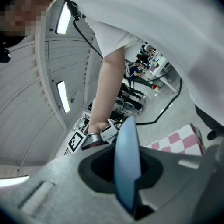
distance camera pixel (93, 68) 305.2 centimeters.
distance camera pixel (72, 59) 172.6 centimeters.
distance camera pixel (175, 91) 113.0 centimeters.
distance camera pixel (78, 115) 360.0 centimeters.
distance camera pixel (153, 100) 202.7 centimeters.
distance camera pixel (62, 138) 261.1 centimeters.
